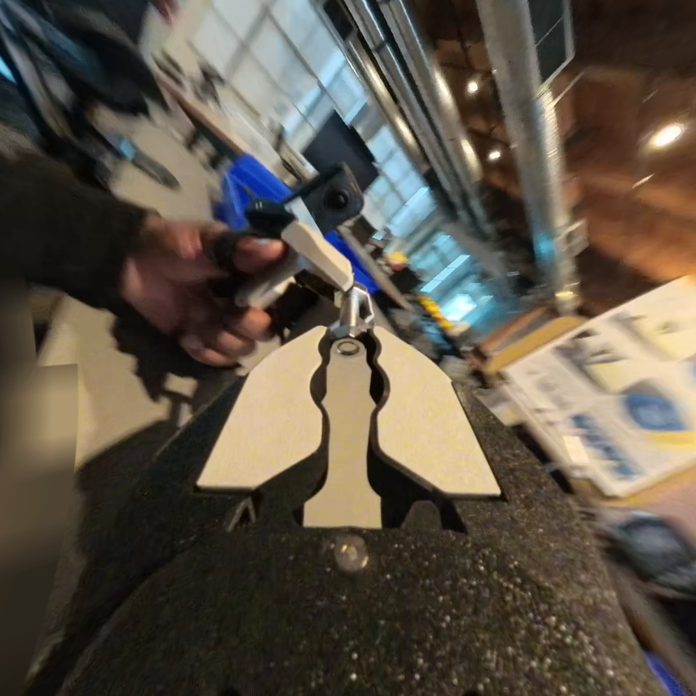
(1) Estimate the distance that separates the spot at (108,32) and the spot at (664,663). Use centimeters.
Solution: around 221.4 centimeters
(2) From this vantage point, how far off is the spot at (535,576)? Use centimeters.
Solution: around 4.6 centimeters
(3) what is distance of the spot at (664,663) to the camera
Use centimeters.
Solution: around 107.4 centimeters
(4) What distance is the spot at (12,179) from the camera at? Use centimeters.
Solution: around 16.4 centimeters
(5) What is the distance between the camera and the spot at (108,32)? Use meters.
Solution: around 0.327 meters
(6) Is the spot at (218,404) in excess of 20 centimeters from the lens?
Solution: no
